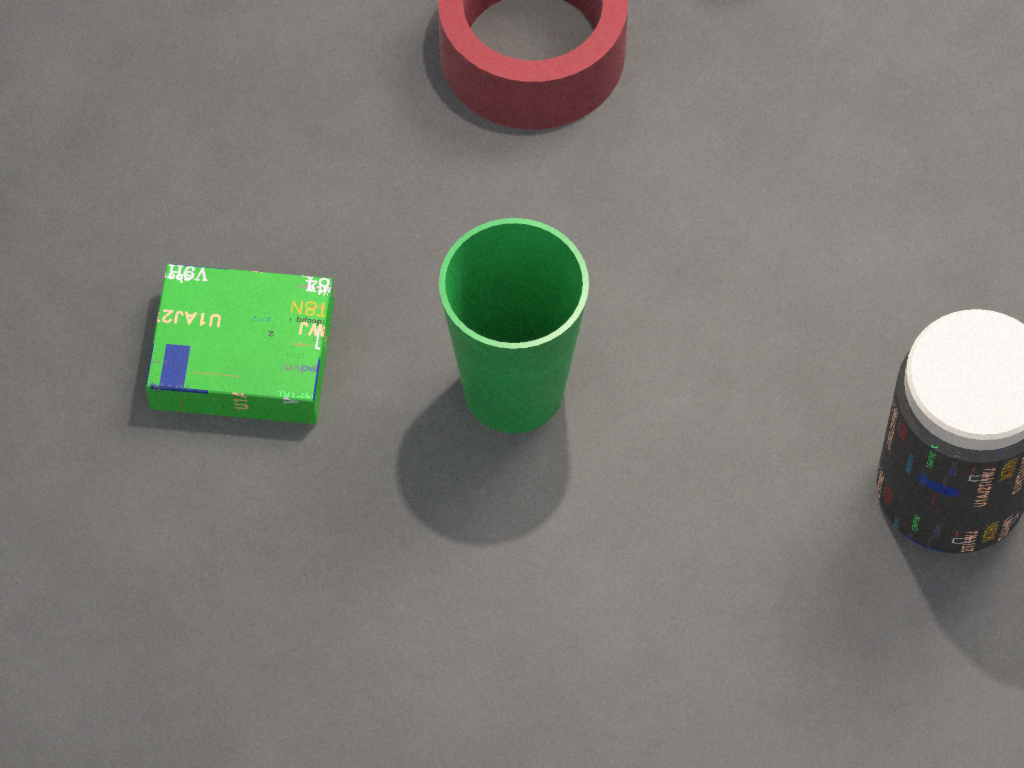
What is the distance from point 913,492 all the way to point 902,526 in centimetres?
4.2

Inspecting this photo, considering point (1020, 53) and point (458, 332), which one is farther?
point (1020, 53)

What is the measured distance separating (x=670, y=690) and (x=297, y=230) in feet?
1.088

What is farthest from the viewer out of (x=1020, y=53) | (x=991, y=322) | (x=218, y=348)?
(x=1020, y=53)

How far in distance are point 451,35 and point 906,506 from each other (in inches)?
14.21

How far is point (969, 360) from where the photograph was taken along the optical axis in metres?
1.635

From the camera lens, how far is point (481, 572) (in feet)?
5.659

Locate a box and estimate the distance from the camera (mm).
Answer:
(240,343), 1757 mm

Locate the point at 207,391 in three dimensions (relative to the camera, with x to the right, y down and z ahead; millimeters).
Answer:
(-157, 4, 1744)

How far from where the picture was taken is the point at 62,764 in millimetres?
1676

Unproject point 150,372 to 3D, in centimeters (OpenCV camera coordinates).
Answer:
(-18.7, -0.6, 174.9)

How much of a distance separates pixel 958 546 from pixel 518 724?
24.2cm

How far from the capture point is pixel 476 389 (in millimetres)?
1724

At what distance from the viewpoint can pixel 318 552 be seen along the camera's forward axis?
5.676 ft

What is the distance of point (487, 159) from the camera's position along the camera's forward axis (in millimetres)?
1841

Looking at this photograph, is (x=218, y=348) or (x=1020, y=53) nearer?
(x=218, y=348)

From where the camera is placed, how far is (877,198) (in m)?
1.829

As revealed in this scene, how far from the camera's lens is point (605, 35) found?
71.69 inches
